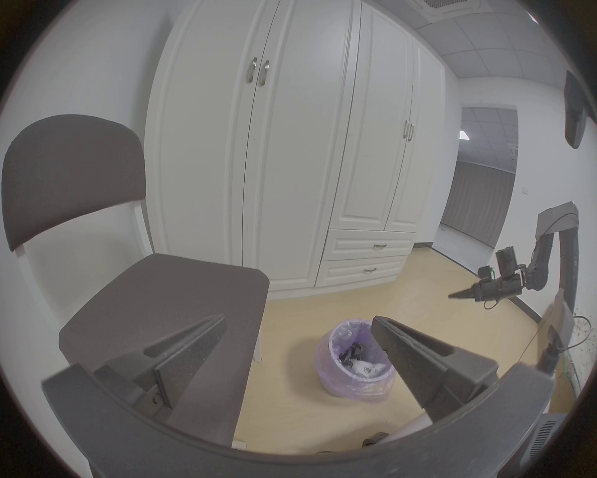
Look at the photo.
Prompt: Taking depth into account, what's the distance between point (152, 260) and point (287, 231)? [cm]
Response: 52.3 centimeters.

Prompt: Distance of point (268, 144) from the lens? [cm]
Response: 54.3 centimeters.

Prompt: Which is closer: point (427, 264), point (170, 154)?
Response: Point (170, 154).

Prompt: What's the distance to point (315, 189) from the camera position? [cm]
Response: 67.5 centimeters.

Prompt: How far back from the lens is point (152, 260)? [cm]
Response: 34.2 centimeters.

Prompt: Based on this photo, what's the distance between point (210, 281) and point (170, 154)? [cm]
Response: 48.6 centimeters.

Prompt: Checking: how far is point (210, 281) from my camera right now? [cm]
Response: 32.3 centimeters.

